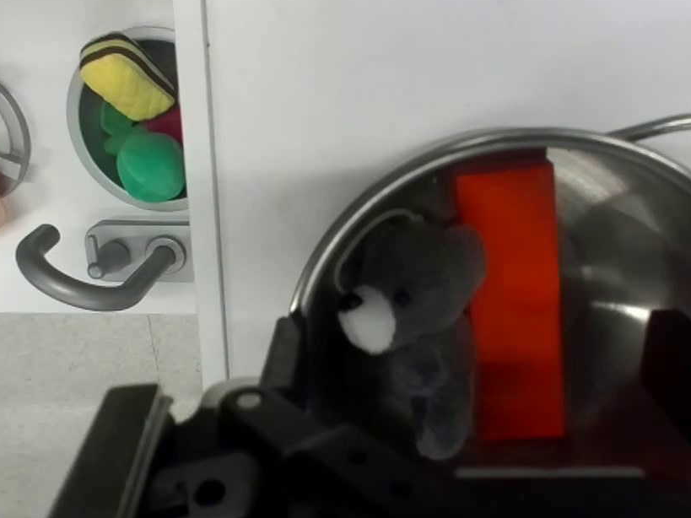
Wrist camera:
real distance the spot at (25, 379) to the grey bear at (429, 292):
123.9 centimeters
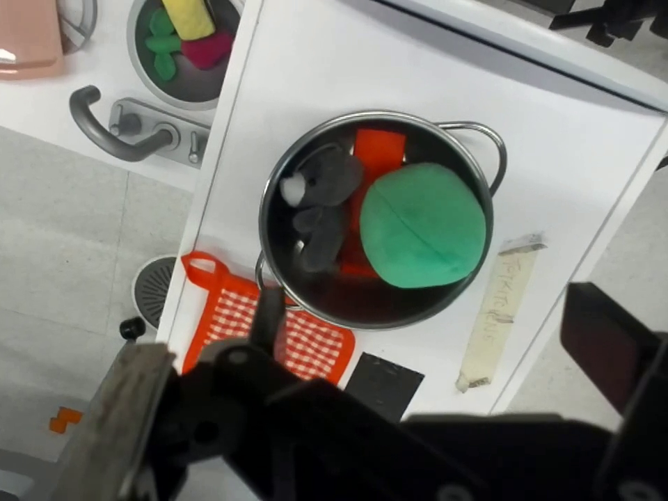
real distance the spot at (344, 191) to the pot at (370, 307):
6.9 centimeters
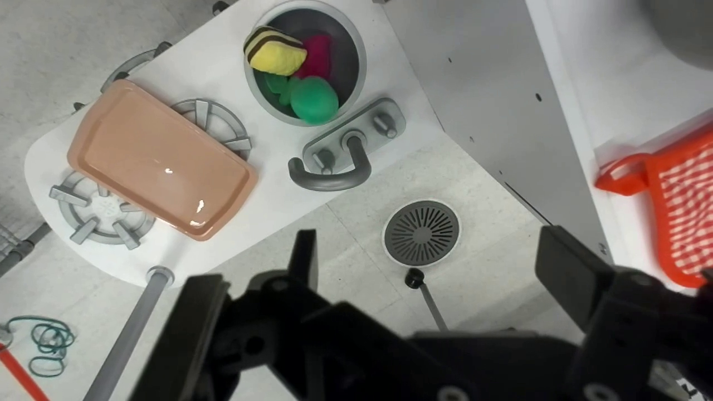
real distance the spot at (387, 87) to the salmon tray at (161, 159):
33.1 centimeters
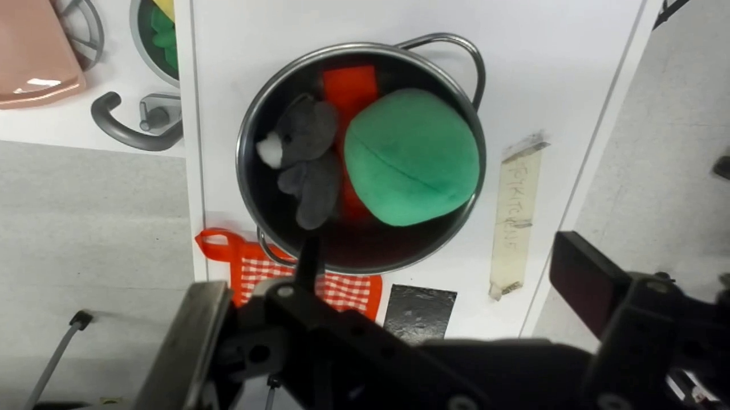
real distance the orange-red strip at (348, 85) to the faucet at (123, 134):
36.6 centimeters
